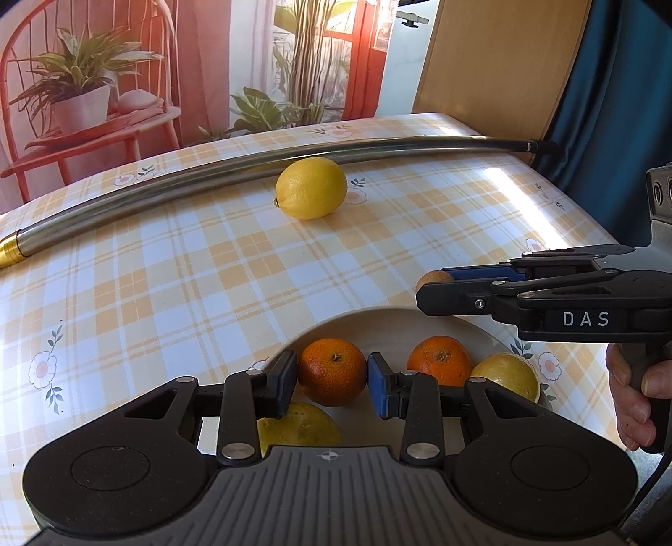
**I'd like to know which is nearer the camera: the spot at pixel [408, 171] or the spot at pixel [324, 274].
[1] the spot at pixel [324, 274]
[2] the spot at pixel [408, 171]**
1

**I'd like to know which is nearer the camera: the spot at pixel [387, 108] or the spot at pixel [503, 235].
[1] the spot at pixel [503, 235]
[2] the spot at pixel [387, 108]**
1

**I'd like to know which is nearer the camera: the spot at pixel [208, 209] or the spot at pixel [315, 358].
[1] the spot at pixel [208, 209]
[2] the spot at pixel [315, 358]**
2

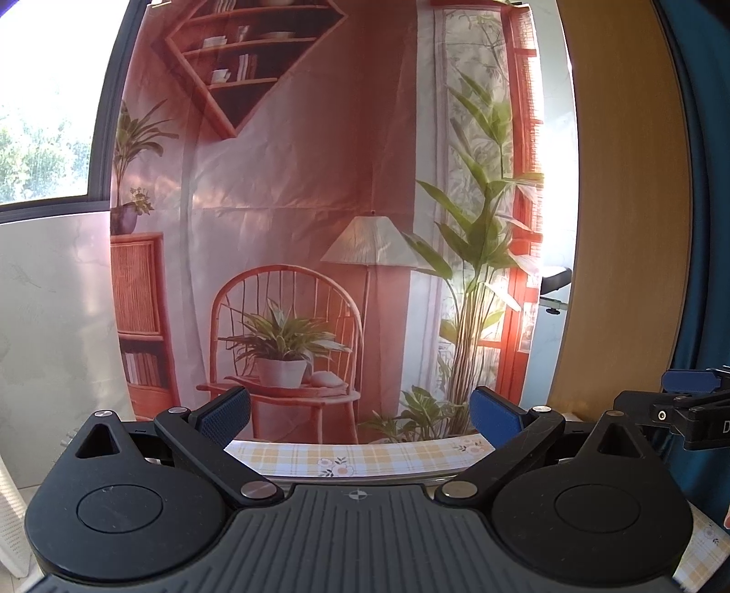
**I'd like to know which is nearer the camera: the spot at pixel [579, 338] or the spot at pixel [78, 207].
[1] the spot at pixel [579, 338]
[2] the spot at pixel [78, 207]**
1

